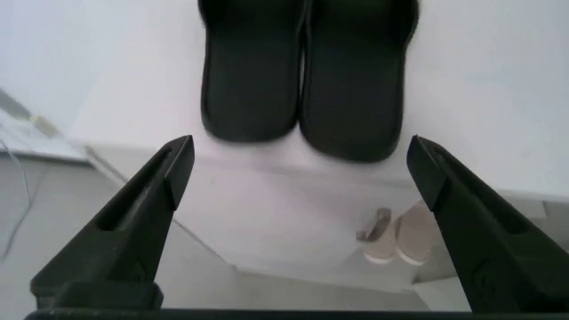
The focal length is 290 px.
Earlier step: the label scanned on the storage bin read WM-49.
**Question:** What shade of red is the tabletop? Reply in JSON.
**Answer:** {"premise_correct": false, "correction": "The tabletop is white, not red."}

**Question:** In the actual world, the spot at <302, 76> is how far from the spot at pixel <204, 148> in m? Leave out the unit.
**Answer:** 0.116

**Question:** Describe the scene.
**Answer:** Two dark, rounded-edged objects sit side by side on a white surface, with black gripper fingers at the left and right of the view. Below the surface's edge is a pale floor, where a pair of beige items that look like footwear can be seen. The picture is somewhat blurry.

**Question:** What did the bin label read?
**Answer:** It read WM-49.

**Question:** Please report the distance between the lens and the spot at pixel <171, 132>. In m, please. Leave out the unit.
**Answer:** 0.273

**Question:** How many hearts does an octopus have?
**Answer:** An octopus has three hearts.

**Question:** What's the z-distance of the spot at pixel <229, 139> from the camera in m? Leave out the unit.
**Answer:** 0.247

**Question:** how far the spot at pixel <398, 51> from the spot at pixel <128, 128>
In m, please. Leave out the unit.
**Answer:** 0.269

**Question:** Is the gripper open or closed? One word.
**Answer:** Open

